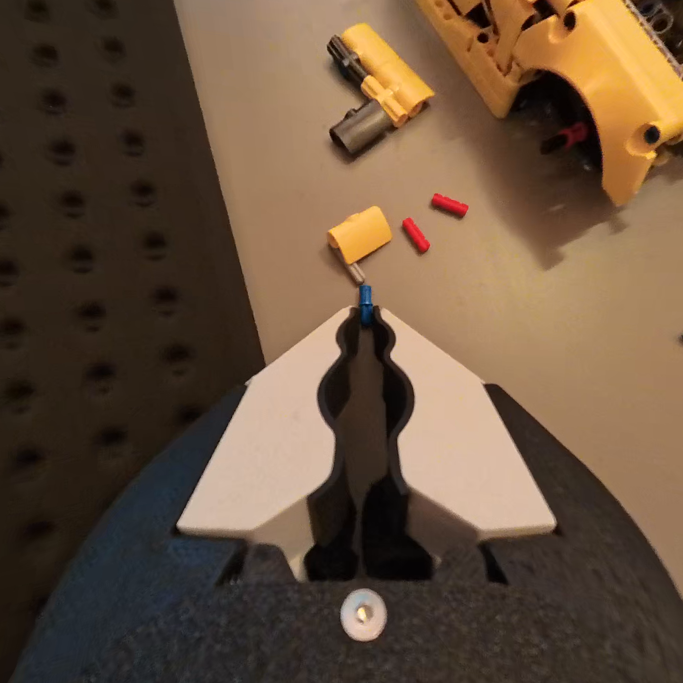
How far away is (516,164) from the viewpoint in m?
0.164

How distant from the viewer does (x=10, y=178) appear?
0.146 meters

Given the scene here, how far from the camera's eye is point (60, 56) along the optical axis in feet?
0.523

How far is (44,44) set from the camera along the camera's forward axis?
160 millimetres

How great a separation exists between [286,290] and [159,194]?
57 mm

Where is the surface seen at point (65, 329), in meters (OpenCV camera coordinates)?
(-0.091, -0.003, 0.135)

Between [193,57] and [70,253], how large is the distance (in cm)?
11.2

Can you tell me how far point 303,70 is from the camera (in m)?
0.180

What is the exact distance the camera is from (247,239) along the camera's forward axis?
165 millimetres

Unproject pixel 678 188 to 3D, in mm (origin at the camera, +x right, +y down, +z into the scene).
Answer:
(148, -66, 156)

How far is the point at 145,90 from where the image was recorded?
0.159 metres

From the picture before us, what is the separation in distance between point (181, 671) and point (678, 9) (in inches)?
9.46

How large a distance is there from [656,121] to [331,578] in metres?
0.184

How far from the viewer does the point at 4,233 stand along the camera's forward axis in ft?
0.465

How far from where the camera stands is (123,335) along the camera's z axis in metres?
0.136

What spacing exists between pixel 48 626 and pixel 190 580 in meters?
0.018

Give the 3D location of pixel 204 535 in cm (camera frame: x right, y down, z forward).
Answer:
(-2.2, 3.2, 6.4)
